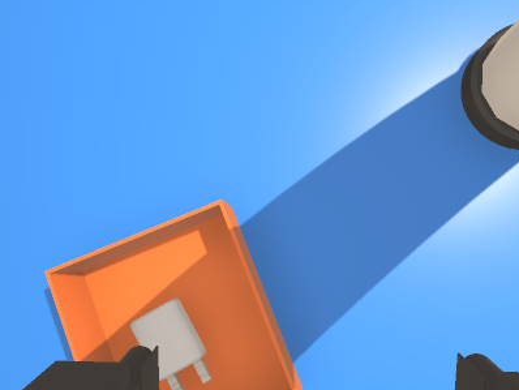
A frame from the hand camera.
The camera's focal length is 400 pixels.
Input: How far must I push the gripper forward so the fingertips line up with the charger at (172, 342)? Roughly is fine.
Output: approx. 6 in
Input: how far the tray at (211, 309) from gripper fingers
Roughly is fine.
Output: approx. 7 in
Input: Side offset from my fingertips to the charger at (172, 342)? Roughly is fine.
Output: 3 in left
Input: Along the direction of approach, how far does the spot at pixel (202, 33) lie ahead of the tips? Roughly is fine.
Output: approx. 8 in
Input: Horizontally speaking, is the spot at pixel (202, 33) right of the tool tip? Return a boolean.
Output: false
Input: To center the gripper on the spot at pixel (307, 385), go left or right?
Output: right
